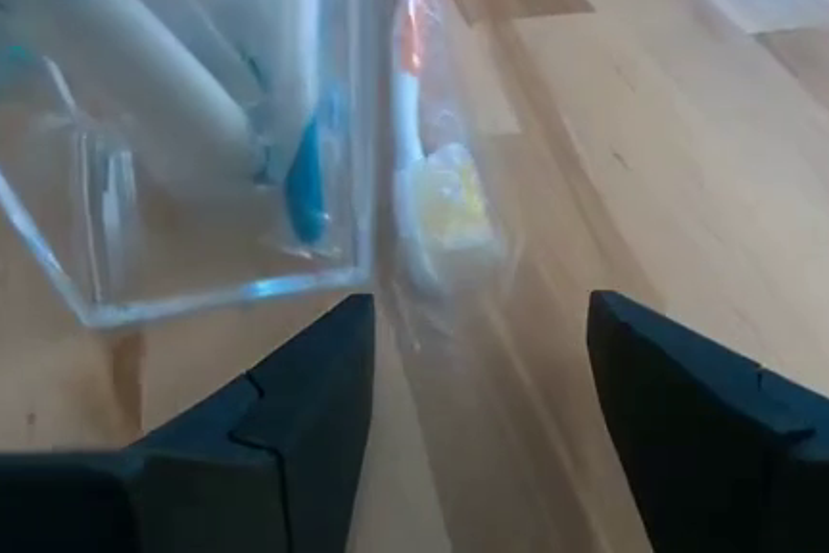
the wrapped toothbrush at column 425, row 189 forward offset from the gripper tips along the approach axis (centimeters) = 3.2
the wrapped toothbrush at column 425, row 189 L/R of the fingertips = left
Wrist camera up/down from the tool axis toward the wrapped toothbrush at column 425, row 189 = up
